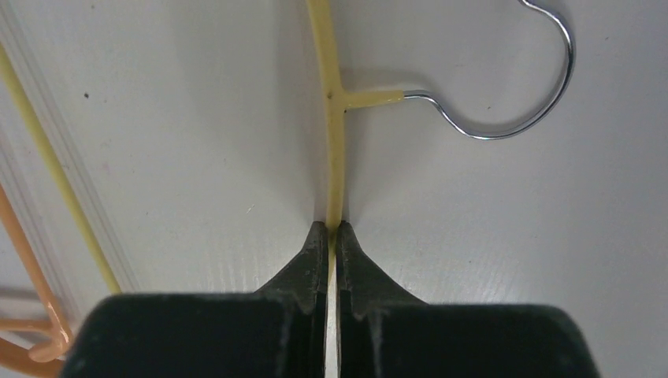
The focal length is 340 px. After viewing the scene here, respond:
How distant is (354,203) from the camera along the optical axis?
0.471 ft

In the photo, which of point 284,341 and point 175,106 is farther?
point 175,106

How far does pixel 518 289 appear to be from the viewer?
16.3cm

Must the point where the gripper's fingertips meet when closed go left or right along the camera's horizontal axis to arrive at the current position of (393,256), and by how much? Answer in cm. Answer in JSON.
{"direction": "right", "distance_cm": 2.7}

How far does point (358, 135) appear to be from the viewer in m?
0.130

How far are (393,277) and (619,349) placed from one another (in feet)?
0.436

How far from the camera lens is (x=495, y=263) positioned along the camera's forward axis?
0.156 meters

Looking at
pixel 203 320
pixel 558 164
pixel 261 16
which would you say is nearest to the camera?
pixel 203 320

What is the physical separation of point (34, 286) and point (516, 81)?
238mm

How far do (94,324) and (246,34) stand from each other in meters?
0.106

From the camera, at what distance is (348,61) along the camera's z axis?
0.388ft

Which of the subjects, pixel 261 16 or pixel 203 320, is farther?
pixel 261 16

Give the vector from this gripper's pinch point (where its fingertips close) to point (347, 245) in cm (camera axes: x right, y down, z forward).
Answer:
(0.5, 0.2, -3.7)

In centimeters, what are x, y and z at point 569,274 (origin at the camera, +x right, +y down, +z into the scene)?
(10.9, 4.0, 15.8)

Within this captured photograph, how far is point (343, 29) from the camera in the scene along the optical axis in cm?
11.4

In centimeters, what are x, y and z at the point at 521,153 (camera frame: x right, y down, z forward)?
(7.2, -1.4, 13.2)

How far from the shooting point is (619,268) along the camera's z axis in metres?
0.156

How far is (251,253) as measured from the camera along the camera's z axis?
157mm

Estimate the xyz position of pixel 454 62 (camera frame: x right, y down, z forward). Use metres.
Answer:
(0.041, -0.044, 0.118)

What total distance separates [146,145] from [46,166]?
46 mm

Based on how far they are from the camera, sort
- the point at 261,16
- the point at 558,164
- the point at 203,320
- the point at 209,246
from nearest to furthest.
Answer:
the point at 203,320 → the point at 261,16 → the point at 558,164 → the point at 209,246

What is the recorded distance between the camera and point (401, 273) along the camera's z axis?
16.0 centimetres

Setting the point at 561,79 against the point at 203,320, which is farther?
the point at 561,79

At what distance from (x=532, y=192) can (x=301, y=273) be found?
10.5 centimetres

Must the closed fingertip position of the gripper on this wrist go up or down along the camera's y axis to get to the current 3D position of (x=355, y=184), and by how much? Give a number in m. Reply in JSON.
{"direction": "up", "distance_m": 0.019}

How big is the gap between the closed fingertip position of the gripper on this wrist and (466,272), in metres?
0.067

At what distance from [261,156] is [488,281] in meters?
0.120
